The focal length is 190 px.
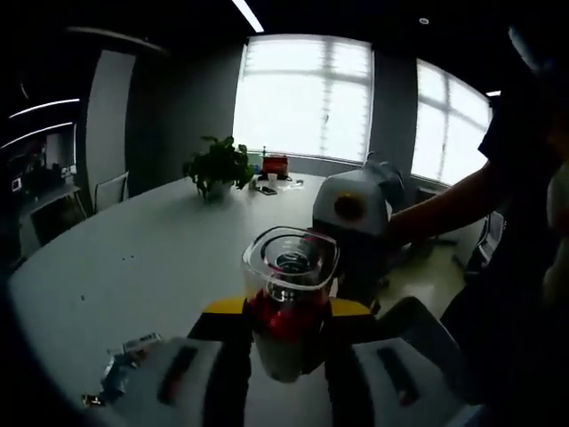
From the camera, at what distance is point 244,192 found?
1.128 m

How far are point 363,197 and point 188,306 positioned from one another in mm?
393

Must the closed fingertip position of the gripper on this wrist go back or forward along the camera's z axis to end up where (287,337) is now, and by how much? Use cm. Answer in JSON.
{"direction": "back", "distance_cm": 4.0}

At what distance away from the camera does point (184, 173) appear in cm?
87.7

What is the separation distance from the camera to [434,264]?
1770 millimetres

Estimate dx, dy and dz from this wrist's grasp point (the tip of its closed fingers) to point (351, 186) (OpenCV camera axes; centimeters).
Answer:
(5.8, -7.3, 3.0)

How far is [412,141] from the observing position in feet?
6.436

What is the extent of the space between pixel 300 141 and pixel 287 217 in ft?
5.731

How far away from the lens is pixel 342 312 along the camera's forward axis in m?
0.087

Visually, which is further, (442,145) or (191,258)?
(442,145)

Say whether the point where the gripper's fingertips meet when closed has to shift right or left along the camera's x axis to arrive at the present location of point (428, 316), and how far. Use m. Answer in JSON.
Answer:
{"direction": "right", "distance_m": 0.192}

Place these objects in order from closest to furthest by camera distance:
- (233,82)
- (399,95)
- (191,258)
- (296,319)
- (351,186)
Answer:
(296,319) < (351,186) < (191,258) < (399,95) < (233,82)

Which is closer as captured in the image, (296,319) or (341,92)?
(296,319)

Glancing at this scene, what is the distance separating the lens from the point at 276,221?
78.5 centimetres

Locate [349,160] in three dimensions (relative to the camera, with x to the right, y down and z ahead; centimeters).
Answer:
(80.1, -67.6, 227.7)

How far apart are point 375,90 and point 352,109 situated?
0.441 metres

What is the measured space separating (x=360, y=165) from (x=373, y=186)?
232.1 cm

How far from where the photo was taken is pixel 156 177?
103.73 inches

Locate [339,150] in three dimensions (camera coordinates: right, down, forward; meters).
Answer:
(0.659, -0.797, 2.265)

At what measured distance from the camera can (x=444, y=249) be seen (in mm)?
2114

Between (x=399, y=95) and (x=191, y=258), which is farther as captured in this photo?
(x=399, y=95)

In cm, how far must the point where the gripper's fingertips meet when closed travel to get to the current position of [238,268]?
38.8

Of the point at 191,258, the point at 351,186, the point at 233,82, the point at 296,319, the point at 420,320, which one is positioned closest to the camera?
the point at 296,319

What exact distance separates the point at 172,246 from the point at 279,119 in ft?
7.140

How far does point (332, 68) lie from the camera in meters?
1.875

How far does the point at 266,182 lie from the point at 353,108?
1.625m

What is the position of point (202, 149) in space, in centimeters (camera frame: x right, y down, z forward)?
(-124.7, -92.6, 241.8)
